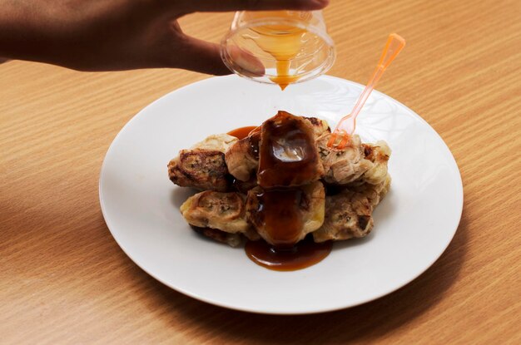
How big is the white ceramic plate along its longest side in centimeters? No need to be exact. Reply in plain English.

Along its longest axis, the white ceramic plate measures 23 cm.

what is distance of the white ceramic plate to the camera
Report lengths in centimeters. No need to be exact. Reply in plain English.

The picture puts the white ceramic plate at a depth of 59 cm.

